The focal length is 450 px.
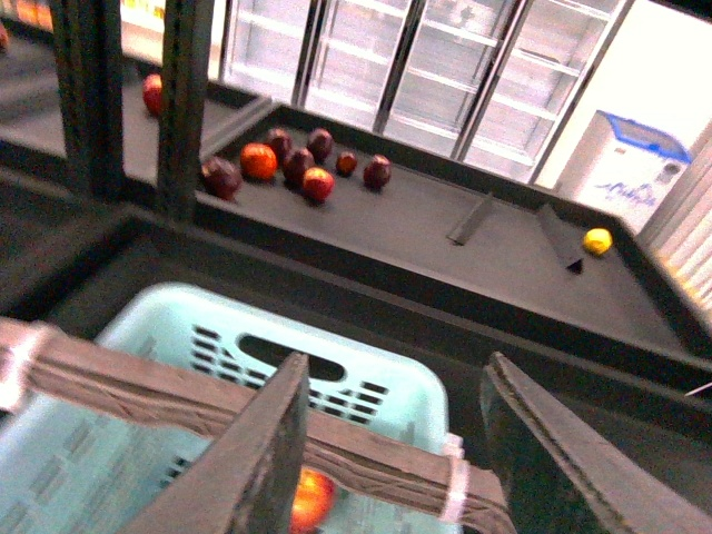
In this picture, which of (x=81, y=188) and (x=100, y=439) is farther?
(x=81, y=188)

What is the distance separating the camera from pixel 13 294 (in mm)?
520

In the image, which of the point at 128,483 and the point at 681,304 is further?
the point at 681,304

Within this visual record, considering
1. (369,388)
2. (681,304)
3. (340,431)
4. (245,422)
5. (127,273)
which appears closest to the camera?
(245,422)

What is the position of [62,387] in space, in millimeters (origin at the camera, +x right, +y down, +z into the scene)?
(-127, 50, 191)

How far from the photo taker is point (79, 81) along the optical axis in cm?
62.0

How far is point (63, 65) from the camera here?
0.613 meters

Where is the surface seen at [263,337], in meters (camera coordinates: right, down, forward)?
(-0.088, 0.062, 0.424)

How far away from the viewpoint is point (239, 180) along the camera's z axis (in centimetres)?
97.3

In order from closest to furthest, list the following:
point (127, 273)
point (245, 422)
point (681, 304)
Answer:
1. point (245, 422)
2. point (127, 273)
3. point (681, 304)

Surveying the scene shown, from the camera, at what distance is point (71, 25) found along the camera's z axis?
22.91 inches

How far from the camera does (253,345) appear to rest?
1.468ft

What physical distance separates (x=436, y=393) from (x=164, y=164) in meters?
0.533

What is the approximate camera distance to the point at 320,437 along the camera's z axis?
199mm

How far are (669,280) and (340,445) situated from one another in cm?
120.5

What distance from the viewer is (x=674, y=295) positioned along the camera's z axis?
1063mm

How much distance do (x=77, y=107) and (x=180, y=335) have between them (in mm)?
445

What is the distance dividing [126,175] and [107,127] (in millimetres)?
110

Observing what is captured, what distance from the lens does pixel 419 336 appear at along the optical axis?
2.368ft

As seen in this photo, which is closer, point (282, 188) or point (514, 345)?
point (514, 345)

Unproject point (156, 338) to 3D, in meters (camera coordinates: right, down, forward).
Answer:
(-0.178, 0.059, 0.395)

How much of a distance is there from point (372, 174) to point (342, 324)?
624 mm

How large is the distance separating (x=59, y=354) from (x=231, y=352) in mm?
236
